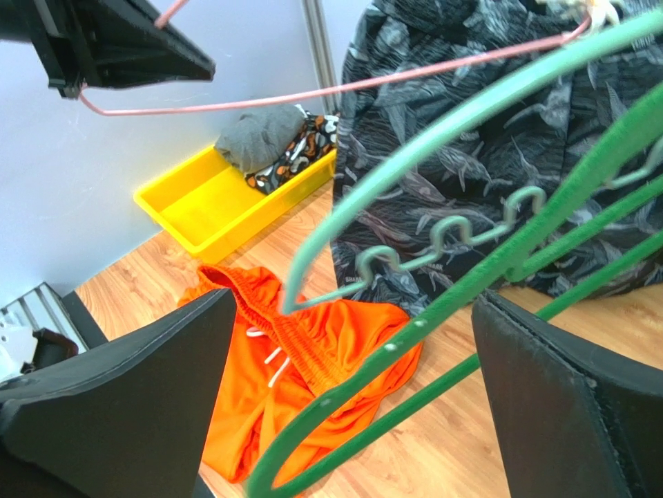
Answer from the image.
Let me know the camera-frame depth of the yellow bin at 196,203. 36.5 inches.
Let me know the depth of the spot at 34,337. 21.7 inches.
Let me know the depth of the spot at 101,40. 12.0 inches.
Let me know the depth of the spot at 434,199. 20.6 inches.
